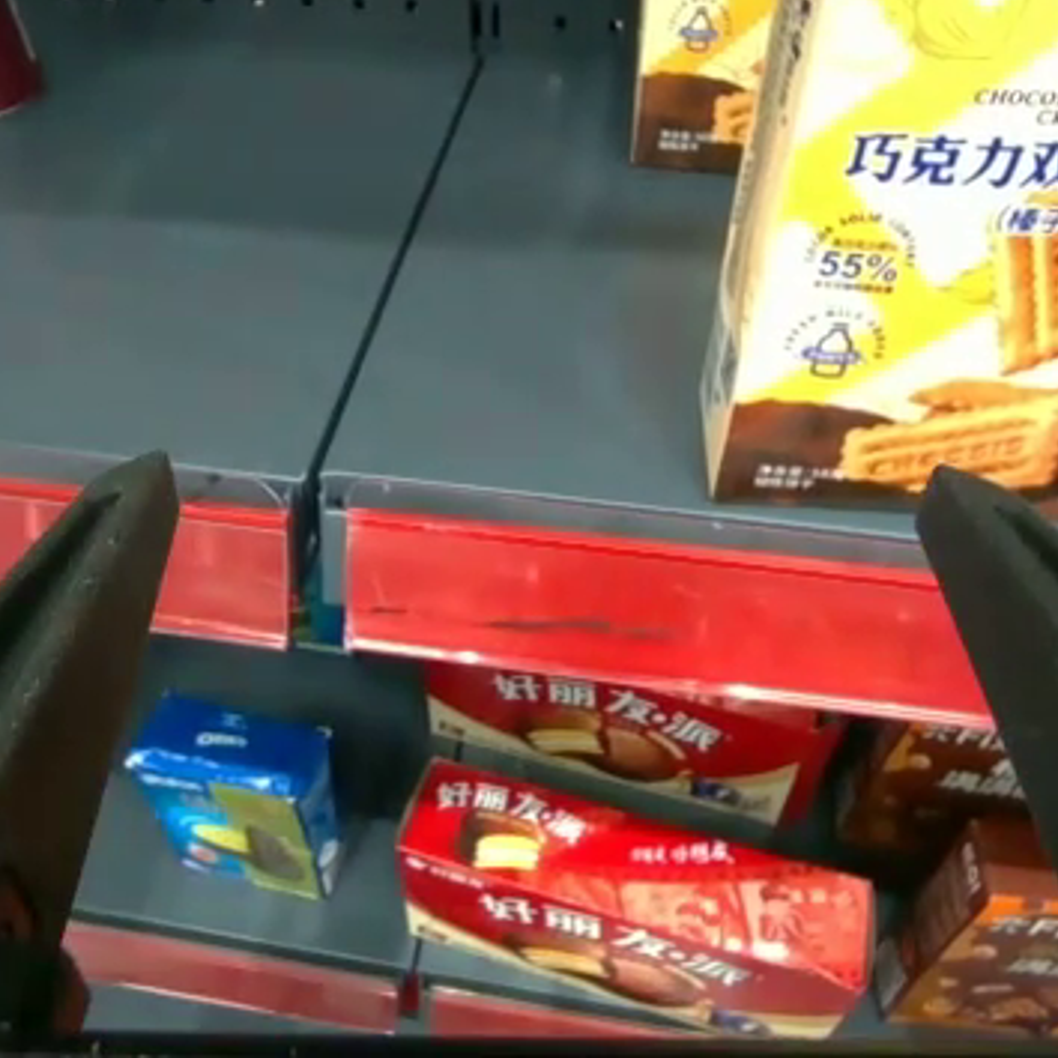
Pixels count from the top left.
The scene depth at the red pack seen at (x=679, y=922) is 49 cm.
The true length of the red pack seen at (x=679, y=922), not its pixel size, is 24 cm.
In camera coordinates, the blue pack seen at (x=228, y=763) has a depth of 54 cm.
